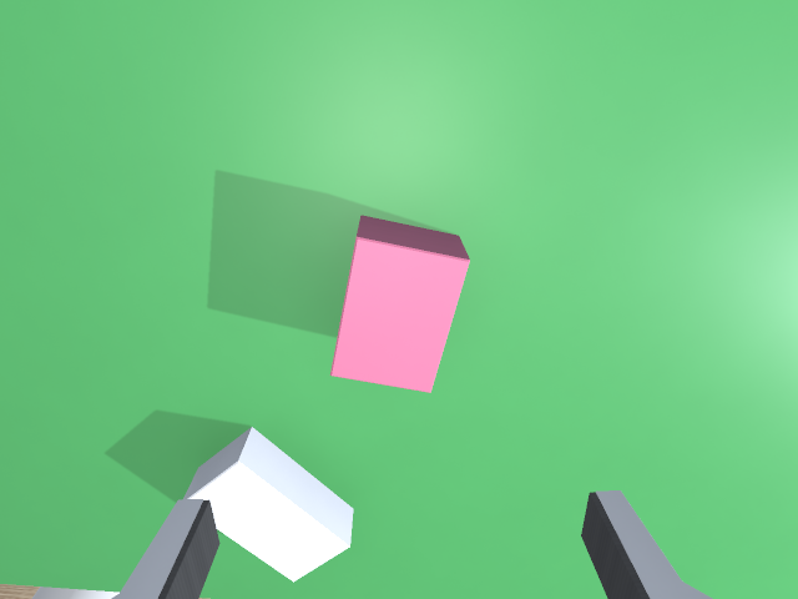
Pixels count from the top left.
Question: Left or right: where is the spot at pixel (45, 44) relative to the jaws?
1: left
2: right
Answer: 1

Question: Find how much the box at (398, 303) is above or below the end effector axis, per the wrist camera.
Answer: 1.3 cm up.

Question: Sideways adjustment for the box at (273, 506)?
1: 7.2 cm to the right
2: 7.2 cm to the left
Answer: 2

